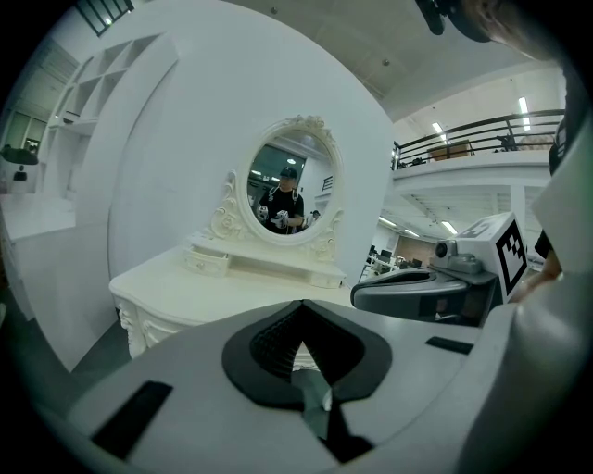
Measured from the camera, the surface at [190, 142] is 20 in away.
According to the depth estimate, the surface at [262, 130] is 23 in from the camera.
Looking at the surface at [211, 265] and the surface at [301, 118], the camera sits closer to the surface at [211, 265].
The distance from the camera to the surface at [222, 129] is 21 in.
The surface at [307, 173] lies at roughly 28 in from the camera.
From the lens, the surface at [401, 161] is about 115 in away.
